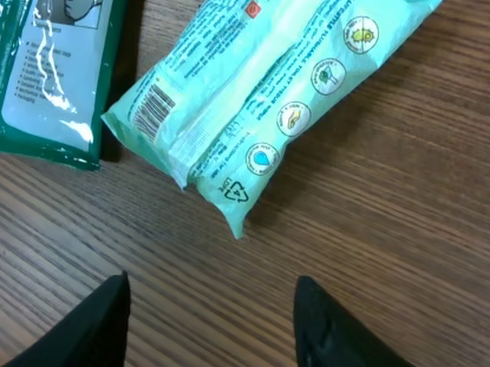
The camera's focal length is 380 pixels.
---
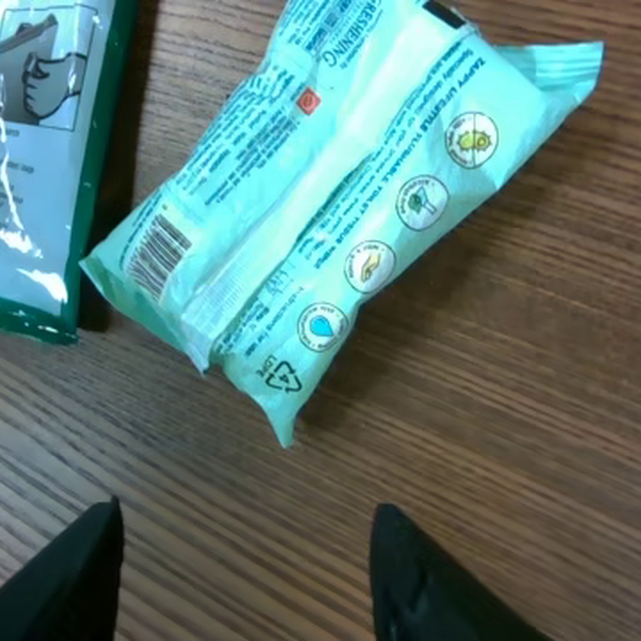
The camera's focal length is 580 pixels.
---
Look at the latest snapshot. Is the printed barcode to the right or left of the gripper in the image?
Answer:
left
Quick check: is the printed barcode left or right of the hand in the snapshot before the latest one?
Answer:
left
